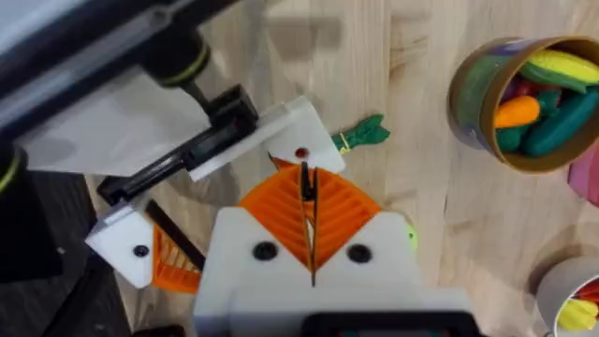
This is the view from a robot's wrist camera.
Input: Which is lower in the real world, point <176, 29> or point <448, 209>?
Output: point <448, 209>
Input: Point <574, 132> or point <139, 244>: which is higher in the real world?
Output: point <139, 244>
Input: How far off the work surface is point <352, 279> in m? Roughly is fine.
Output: 0.31 metres
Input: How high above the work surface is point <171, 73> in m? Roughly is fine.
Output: 0.29 metres
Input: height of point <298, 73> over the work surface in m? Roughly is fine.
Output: 0.00 metres
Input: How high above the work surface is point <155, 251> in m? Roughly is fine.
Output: 0.18 metres
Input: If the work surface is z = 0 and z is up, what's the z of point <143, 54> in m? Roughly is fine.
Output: 0.30 metres
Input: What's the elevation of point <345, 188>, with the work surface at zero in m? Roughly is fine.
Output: 0.26 metres
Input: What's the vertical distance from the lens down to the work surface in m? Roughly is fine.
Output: 0.39 metres
